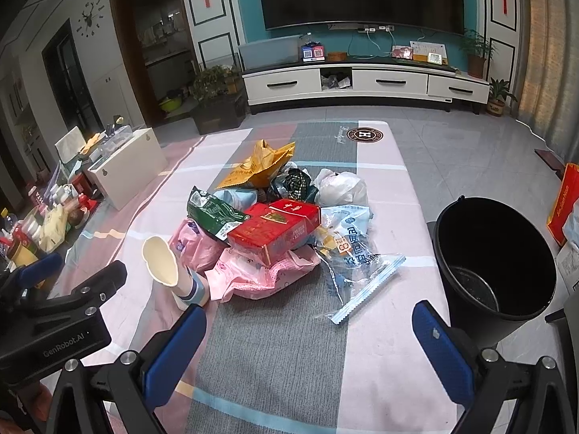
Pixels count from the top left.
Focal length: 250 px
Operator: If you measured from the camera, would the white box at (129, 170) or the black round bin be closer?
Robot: The black round bin
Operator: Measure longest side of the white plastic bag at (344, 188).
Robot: 6.5 cm
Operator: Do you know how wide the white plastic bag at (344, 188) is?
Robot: 4.1 cm
